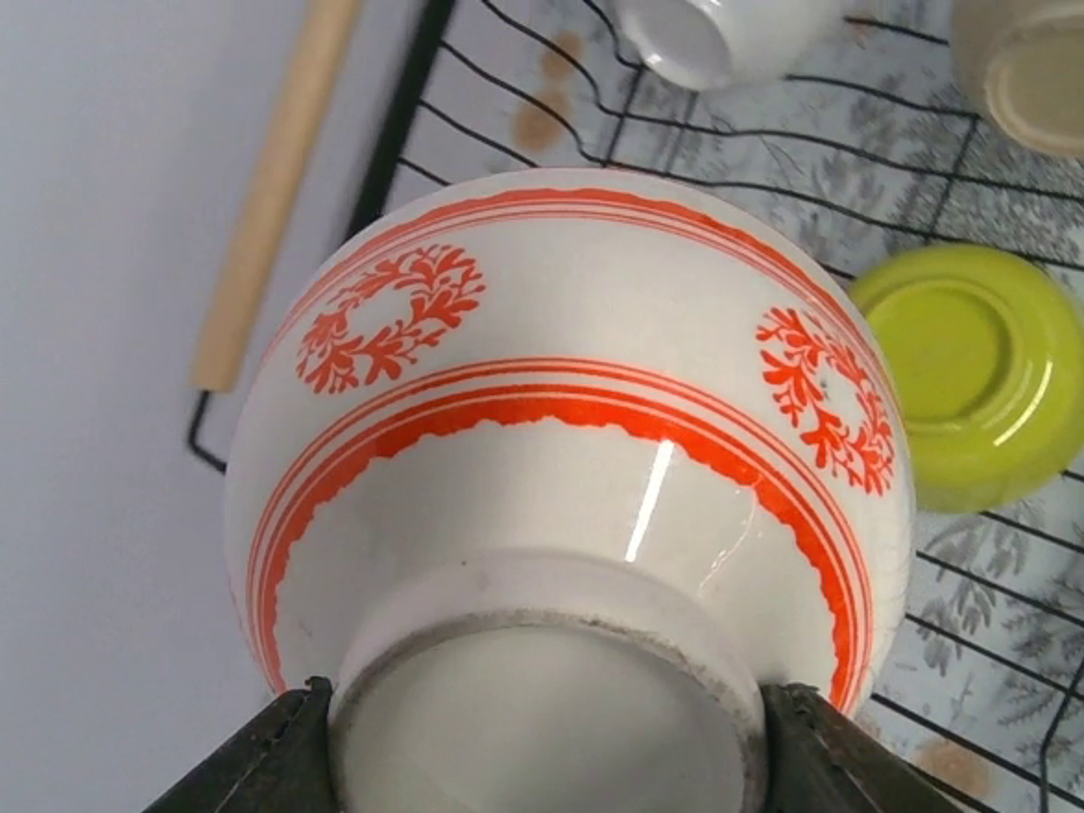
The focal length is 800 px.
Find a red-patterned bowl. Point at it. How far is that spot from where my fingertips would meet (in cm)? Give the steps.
Where the fingertips would meet: at (544, 730), depth ~ 9.5 cm
Red-patterned bowl: at (556, 462), depth ~ 8.8 cm
Forward = object depth - fingertip depth = 8.8 - 9.5 = -0.7 cm
Right of the fingertips ~ 0.1 cm
Down from the fingertips ~ -3.2 cm
Total distance = sqrt(forward**2 + right**2 + down**2) = sqrt((-0.7)**2 + 0.1**2 + (-3.2)**2) = 3.3 cm
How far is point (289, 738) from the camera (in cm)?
8.0
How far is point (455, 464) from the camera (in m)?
0.091
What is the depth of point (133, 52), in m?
0.324
